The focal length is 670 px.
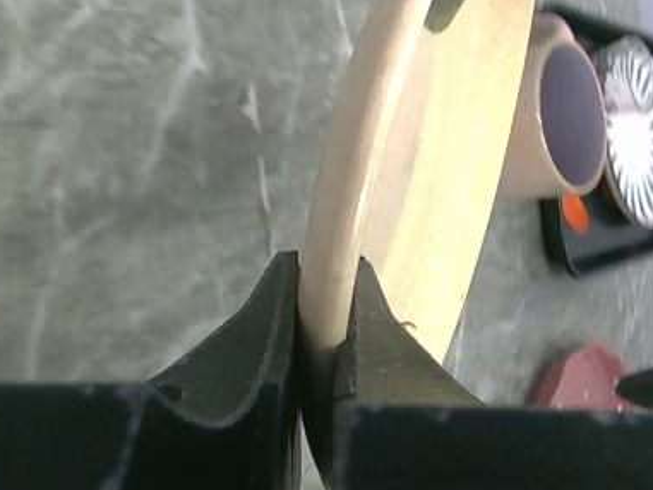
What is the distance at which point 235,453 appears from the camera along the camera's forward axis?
0.159 feet

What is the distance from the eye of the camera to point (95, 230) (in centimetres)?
29.1

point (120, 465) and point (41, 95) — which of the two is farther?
point (41, 95)

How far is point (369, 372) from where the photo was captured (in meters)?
0.084

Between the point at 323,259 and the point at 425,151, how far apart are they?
0.107 metres

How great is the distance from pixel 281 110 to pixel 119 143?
3.91 inches

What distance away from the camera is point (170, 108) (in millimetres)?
317

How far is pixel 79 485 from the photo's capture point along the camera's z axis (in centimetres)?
3.3

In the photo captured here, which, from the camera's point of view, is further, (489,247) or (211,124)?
(489,247)

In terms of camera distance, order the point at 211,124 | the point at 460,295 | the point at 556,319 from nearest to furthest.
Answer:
the point at 460,295 < the point at 211,124 < the point at 556,319

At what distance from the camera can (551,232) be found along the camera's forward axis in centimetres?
55.2

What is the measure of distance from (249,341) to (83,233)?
21.3 centimetres

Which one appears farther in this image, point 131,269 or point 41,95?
point 131,269

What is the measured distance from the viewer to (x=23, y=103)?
270 millimetres

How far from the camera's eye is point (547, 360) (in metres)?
0.561

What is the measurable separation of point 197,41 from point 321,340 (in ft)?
0.861

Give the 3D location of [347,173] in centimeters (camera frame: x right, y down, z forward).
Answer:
(0.3, -1.1, 9.9)

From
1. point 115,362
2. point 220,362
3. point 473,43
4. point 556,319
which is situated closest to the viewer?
point 220,362

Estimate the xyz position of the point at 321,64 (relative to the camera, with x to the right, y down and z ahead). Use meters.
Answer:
(-0.003, -0.106, 0.386)

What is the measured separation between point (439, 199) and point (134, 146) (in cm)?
15.6

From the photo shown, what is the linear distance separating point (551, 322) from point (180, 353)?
36.0cm

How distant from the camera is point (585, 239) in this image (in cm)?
61.5

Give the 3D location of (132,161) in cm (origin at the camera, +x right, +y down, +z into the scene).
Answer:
(-8.7, -3.8, 30.3)
